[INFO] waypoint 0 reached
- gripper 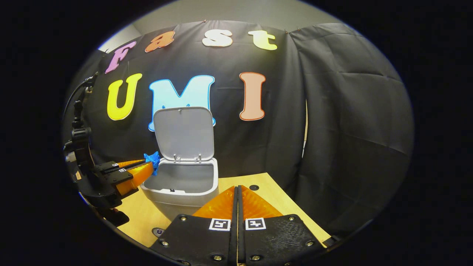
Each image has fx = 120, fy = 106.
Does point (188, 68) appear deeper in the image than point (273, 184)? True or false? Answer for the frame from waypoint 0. false
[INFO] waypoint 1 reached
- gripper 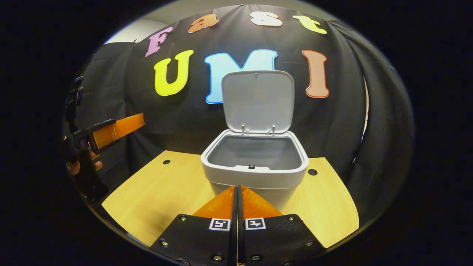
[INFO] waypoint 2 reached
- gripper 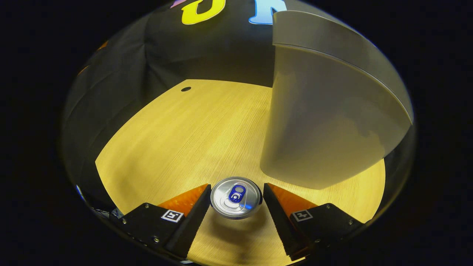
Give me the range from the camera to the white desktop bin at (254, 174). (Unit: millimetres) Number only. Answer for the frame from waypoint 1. 181
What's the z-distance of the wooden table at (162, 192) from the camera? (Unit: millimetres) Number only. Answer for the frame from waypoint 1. 404
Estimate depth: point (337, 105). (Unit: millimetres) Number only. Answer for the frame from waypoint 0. 425
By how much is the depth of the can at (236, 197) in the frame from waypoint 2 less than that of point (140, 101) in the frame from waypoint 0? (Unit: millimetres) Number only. 323
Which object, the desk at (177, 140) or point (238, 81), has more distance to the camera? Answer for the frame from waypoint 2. point (238, 81)
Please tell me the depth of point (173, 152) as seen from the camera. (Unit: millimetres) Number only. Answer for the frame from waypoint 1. 760
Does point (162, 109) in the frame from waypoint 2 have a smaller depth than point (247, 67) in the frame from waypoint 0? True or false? true
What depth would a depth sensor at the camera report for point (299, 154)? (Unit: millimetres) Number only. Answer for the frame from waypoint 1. 210
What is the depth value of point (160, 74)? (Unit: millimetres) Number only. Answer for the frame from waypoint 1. 507
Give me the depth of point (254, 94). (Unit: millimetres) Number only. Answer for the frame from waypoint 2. 437
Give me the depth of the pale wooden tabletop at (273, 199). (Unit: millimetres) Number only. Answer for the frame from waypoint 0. 486
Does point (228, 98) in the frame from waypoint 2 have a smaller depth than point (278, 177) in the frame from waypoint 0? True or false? true
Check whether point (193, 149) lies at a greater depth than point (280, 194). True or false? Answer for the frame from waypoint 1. true
